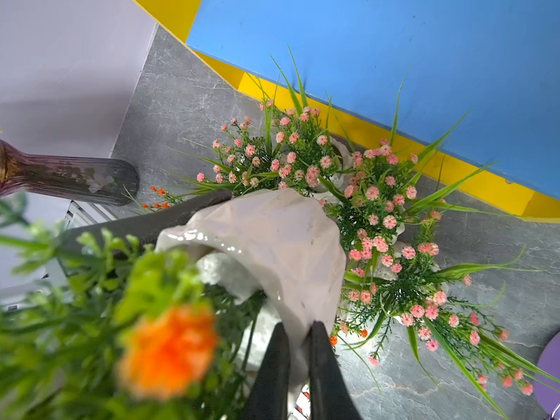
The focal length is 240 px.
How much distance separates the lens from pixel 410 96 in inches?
8.63

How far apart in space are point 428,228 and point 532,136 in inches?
4.26

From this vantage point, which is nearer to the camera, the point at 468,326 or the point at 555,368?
the point at 468,326

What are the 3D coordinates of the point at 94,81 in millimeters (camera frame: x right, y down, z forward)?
(-411, -268, 546)

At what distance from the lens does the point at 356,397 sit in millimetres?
372

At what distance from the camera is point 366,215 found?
208 millimetres

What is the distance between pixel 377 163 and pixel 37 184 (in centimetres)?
54.9

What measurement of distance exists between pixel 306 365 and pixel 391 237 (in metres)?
0.162

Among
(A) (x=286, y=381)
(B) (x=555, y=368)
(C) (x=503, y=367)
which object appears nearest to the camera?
(A) (x=286, y=381)

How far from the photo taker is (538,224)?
0.285 metres

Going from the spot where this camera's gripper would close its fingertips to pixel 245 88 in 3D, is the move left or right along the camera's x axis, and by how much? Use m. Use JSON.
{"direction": "left", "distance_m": 0.070}

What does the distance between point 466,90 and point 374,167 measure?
10.5cm

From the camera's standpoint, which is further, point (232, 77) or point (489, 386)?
point (232, 77)

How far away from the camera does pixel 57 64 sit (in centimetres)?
49.5

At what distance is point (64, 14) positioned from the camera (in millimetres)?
465

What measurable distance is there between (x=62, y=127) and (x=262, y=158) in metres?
0.550

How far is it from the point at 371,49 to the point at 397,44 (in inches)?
0.96

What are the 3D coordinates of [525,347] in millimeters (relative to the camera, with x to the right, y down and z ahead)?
(322, 168, 291)

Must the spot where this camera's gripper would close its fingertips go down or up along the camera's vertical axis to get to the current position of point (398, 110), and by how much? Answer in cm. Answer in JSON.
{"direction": "up", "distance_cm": 14.1}

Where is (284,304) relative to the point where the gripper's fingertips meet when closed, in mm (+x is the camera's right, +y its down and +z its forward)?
(-5, -16, -10)

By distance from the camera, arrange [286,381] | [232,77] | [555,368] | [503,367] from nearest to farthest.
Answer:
[286,381] < [503,367] < [555,368] < [232,77]

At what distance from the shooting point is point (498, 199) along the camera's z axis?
0.295 metres

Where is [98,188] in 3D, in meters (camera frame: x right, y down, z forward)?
(-0.363, -0.041, 0.498)

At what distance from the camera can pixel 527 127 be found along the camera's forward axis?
18.4cm

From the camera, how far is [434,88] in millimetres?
211

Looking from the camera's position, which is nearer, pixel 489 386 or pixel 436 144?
pixel 436 144

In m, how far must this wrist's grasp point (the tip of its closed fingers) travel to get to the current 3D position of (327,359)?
0.023
